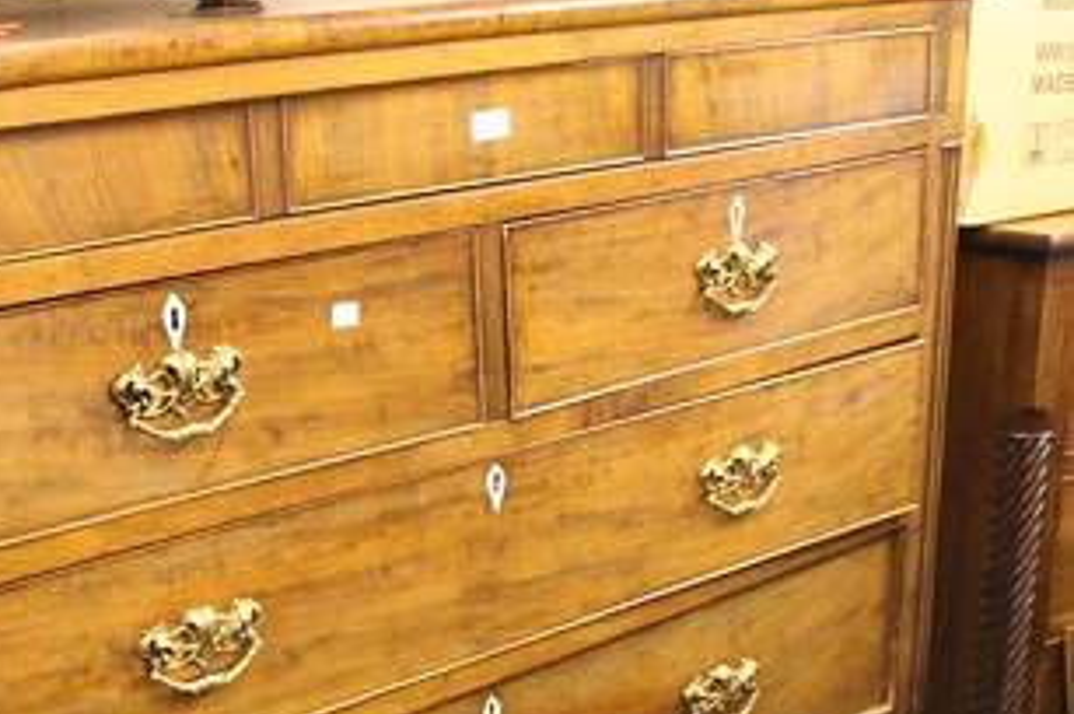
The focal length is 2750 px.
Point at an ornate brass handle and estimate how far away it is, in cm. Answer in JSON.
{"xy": [180, 386], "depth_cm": 206.3}
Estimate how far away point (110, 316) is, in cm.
202.2
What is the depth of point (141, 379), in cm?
204.4
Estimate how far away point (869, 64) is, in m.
2.450
